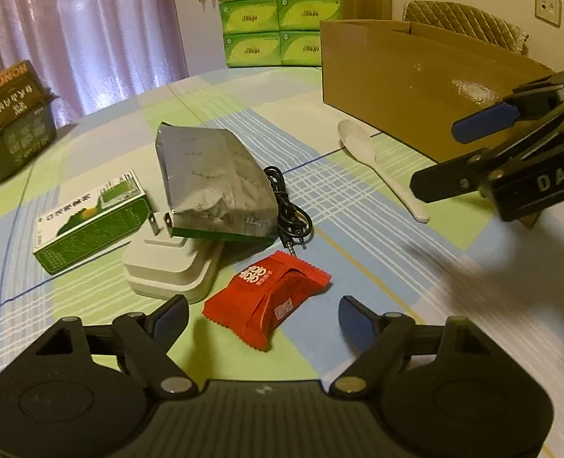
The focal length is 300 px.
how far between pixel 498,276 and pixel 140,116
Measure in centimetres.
~52.9 cm

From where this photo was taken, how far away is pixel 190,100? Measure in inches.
Maybe 18.3 in.

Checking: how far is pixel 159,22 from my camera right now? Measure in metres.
That's 1.051 m.

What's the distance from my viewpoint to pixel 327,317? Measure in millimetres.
Estimated at 173 mm.

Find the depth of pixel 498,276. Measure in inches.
7.1 in or so.

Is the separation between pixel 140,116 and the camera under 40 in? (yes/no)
Yes.

